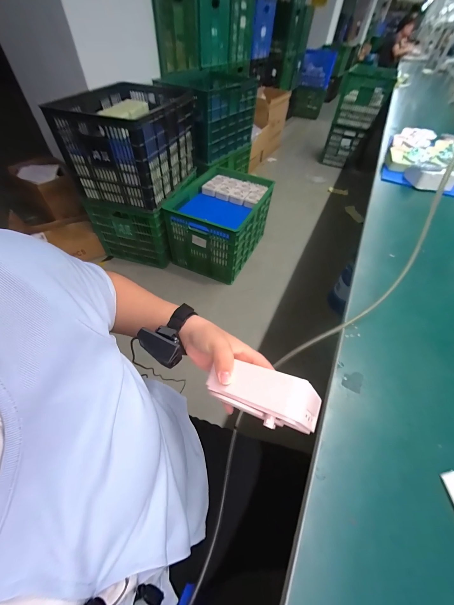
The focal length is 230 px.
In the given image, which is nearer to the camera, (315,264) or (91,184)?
(91,184)

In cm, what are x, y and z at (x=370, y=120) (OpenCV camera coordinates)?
(126.9, -160.8, 206.6)

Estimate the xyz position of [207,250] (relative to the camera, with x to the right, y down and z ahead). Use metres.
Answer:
(-0.113, -0.300, 1.351)

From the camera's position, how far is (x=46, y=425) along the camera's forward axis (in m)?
0.18

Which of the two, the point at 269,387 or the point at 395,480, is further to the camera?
the point at 395,480

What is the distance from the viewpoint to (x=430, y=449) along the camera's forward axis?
317 millimetres

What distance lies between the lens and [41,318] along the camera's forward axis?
0.617ft

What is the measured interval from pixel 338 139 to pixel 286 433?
2726 millimetres

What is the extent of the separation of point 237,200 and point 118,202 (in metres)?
0.67

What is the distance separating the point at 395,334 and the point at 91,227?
159.5 cm

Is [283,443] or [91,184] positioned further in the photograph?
[91,184]

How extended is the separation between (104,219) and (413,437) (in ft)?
5.04

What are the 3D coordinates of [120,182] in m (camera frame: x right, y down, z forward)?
(-0.513, -0.583, 1.134)

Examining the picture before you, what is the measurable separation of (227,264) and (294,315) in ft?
2.18

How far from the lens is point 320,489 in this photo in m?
0.29

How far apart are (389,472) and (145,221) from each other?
134.2cm

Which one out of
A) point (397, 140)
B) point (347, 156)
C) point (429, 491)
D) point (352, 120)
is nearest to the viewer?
point (429, 491)

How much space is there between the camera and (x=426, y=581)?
23.6cm

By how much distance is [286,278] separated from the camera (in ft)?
5.08

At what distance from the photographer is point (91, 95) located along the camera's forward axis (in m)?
1.19

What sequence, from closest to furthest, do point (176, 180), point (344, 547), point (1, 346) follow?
point (1, 346) → point (344, 547) → point (176, 180)

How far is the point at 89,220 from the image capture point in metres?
1.39

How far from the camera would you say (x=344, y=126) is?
2158mm
